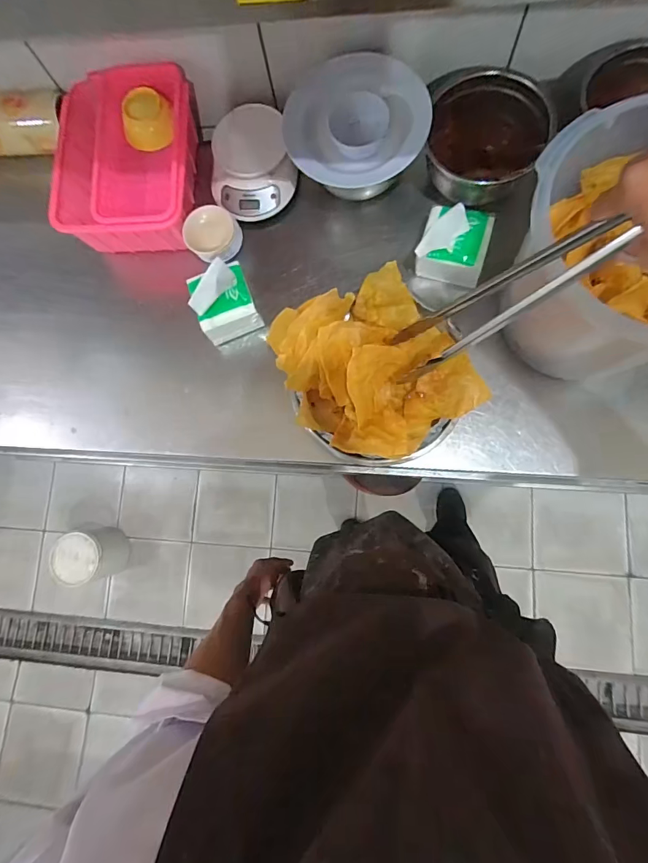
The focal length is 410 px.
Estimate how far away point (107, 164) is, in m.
0.675
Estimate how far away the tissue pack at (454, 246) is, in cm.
64.8
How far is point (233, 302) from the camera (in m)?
0.633
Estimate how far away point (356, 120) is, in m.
0.631
